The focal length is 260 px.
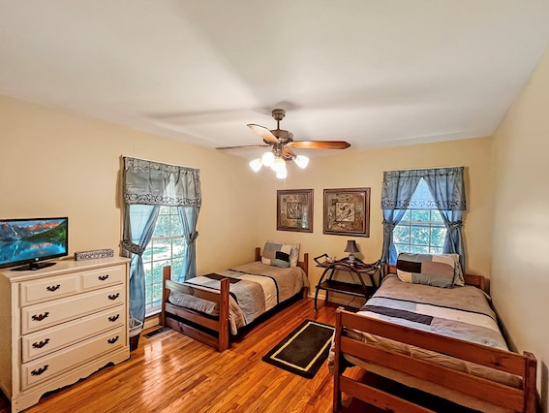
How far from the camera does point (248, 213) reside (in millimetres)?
4632

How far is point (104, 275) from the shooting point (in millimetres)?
2332

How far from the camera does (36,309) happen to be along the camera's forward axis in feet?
6.37

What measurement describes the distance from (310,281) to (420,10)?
378cm

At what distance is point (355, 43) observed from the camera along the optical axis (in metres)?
1.40

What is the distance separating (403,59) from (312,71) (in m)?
0.54

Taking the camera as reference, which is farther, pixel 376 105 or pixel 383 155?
pixel 383 155

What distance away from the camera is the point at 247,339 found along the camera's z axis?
2845mm

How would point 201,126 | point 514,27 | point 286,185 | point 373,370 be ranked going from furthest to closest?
point 286,185, point 201,126, point 373,370, point 514,27

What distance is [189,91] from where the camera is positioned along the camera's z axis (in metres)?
2.02

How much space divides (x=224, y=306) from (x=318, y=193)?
2.35 m

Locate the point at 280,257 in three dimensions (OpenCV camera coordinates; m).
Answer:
(0.10, 0.84, 4.19)

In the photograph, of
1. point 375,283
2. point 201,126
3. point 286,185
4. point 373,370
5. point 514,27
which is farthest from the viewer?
point 286,185

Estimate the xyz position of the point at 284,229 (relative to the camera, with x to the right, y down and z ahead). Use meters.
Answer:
(0.18, 0.41, 4.55)

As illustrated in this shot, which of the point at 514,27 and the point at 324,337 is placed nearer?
the point at 514,27

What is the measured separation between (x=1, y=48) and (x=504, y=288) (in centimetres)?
401

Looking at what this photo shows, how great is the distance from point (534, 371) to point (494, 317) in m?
1.17

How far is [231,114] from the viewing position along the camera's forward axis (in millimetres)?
2487

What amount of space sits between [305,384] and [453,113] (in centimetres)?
275

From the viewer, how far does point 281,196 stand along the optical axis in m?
4.58

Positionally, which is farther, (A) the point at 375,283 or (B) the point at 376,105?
(A) the point at 375,283

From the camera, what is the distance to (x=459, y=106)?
219 cm

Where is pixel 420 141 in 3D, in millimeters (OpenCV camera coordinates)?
(1870, -829, 3261)
